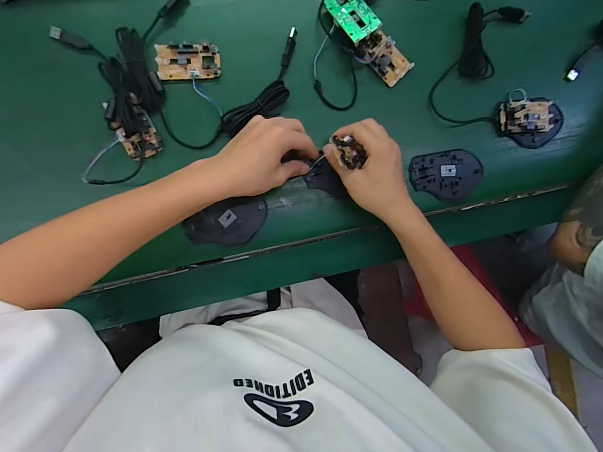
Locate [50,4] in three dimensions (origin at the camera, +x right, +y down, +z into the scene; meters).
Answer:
(-0.319, -0.282, 0.379)

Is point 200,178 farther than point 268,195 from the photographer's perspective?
No

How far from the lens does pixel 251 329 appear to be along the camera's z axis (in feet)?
1.30

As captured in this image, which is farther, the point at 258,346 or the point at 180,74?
the point at 180,74

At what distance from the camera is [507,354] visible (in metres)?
0.33

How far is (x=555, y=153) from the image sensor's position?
0.48 metres

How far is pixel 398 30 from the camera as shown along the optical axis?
0.45 meters

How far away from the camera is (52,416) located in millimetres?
205

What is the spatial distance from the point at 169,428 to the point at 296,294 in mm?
306

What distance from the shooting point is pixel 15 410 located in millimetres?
194

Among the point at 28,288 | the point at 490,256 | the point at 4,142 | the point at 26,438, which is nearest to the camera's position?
the point at 26,438

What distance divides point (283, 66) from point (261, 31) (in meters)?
0.06

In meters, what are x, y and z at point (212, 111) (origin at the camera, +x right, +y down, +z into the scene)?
(-0.119, -0.153, 0.399)

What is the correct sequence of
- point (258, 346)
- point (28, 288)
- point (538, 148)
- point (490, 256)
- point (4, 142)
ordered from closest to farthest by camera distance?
1. point (28, 288)
2. point (258, 346)
3. point (4, 142)
4. point (538, 148)
5. point (490, 256)

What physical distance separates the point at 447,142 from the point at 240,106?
0.30 meters

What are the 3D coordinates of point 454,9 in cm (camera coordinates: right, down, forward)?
(23.3, -32.9, 45.4)

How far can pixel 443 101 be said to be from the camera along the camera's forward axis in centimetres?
44.9

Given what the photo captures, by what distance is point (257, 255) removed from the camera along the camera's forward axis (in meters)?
0.42

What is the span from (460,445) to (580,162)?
495mm

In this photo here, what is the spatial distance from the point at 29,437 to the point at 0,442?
0.045ft

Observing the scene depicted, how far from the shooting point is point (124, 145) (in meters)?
0.39

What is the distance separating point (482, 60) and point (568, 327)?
532mm

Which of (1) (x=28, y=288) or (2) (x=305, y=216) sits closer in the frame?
(1) (x=28, y=288)
